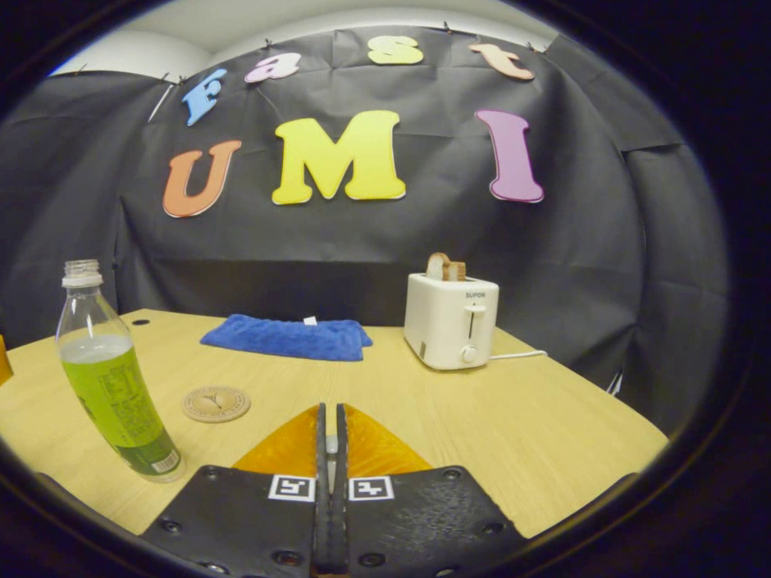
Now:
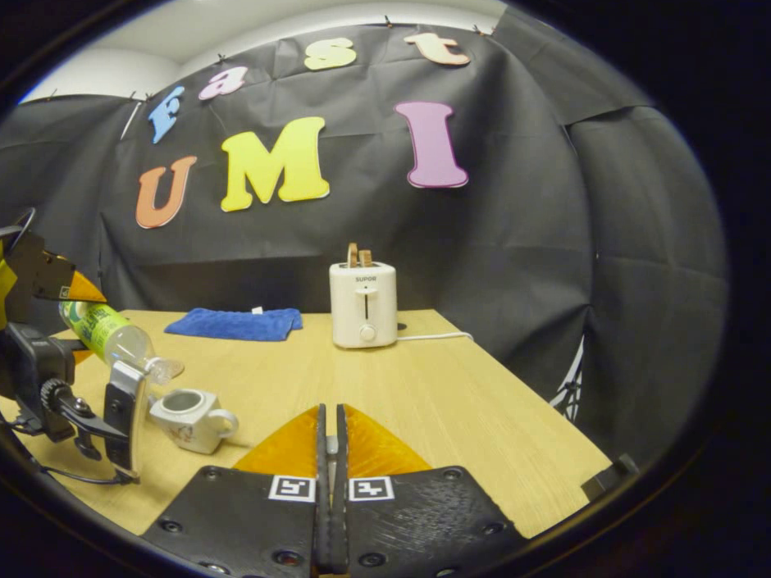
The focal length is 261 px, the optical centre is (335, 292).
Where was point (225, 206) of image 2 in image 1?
[277, 198]
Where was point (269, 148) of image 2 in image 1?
[334, 138]
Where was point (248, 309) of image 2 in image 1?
[299, 318]
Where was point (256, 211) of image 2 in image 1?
[315, 207]
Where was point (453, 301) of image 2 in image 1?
[519, 317]
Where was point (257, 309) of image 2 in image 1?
[311, 319]
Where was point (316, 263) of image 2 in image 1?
[383, 271]
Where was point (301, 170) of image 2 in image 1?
[373, 165]
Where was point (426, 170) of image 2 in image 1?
[507, 182]
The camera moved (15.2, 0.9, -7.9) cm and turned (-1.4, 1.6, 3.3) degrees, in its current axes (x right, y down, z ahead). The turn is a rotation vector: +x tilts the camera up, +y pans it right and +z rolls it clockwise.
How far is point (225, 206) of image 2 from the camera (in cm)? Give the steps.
Same point in image 1: (277, 198)
Lens distortion: too large to triangulate
Depth by eye ≈ 72.5 cm
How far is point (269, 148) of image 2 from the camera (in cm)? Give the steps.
Same point in image 1: (334, 138)
Lens distortion: too large to triangulate
Depth by eye ≈ 66.5 cm
